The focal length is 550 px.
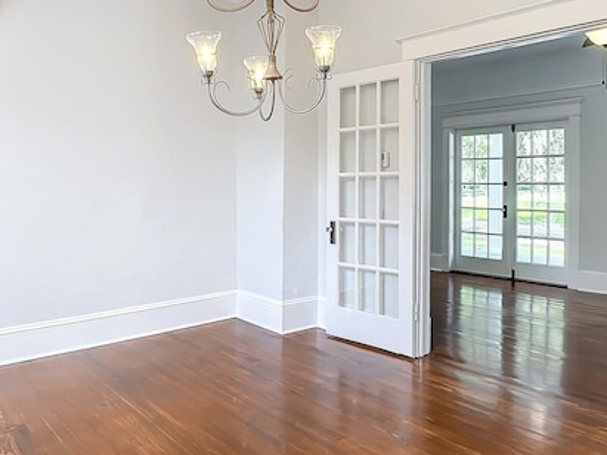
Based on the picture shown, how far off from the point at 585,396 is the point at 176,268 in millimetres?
3247

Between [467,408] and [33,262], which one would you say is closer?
[467,408]

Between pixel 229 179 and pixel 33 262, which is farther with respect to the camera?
pixel 229 179

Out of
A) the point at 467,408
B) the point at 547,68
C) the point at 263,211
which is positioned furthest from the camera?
the point at 547,68

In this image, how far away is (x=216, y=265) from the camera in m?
5.20

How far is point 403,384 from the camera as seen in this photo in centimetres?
376

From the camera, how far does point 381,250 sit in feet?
14.6

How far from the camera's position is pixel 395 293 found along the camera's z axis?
14.4 feet

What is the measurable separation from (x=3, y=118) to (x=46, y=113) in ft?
1.01

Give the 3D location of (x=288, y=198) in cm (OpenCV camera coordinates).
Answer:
(-13, -26, 481)

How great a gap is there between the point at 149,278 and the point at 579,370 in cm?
342

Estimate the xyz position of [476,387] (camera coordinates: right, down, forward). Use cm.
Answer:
(112, 104, 374)

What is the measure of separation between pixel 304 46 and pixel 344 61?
46 centimetres

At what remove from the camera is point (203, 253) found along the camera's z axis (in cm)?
508

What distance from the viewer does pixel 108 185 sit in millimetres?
4418

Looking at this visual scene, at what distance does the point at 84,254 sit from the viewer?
4.33 metres

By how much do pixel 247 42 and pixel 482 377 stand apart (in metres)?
3.43

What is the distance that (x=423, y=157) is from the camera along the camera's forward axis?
165 inches

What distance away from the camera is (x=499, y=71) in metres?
7.87

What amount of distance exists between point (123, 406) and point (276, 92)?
278 centimetres

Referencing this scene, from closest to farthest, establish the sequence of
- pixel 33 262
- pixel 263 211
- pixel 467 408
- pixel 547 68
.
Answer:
pixel 467 408 → pixel 33 262 → pixel 263 211 → pixel 547 68

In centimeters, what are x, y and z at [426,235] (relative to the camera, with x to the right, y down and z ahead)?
(93, 5, 426)

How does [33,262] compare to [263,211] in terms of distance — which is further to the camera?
[263,211]
